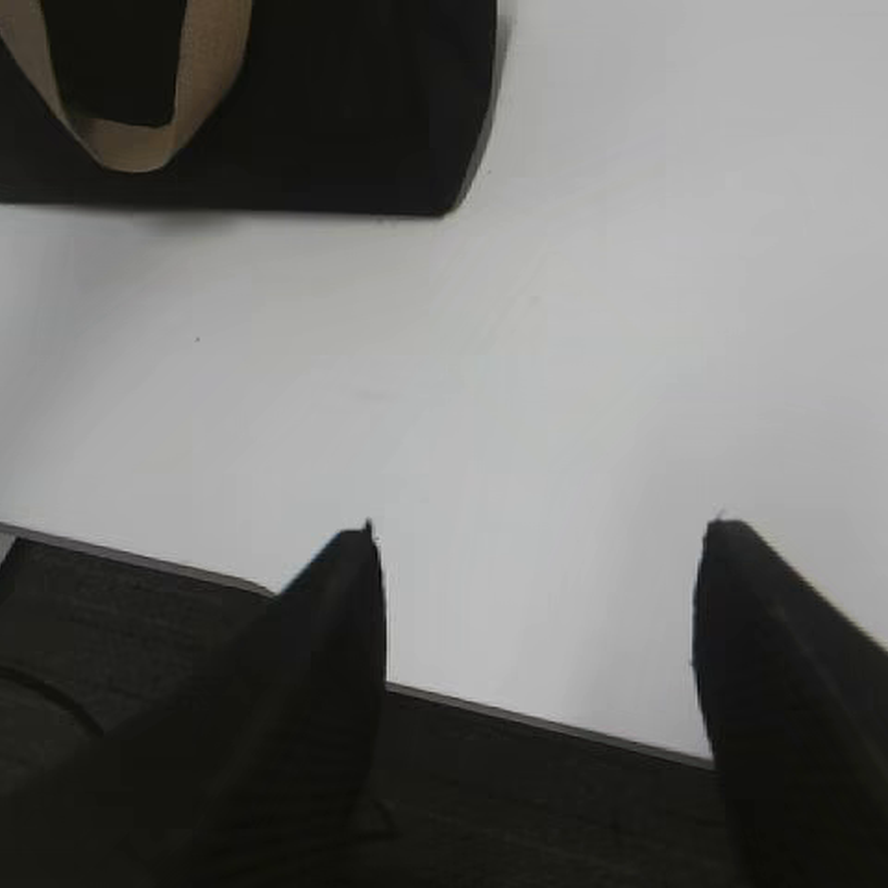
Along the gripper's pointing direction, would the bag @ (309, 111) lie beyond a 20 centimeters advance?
Yes
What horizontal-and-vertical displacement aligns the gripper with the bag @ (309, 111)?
Go 9.0 centimeters left and 3.0 centimeters up.
